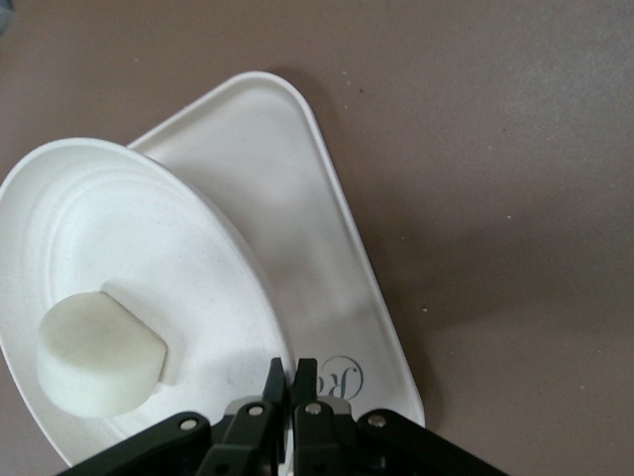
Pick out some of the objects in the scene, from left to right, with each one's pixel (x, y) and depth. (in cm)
- white plate: [76, 214], 18.1 cm
- white rounded block: [96, 359], 17.4 cm
- white tray: [253, 145], 20.3 cm

